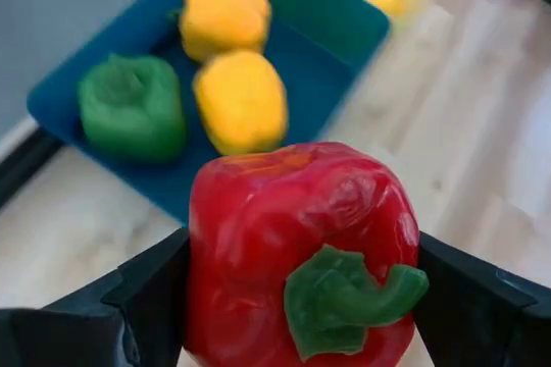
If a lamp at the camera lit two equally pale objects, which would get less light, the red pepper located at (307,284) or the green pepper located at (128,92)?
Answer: the green pepper
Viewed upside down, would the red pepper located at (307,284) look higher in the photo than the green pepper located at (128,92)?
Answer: yes
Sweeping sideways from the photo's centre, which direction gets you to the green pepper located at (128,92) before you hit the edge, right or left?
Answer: left
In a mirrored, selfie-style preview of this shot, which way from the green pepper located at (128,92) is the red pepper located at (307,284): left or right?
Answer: left
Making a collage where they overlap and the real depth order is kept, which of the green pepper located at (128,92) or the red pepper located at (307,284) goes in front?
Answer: the red pepper
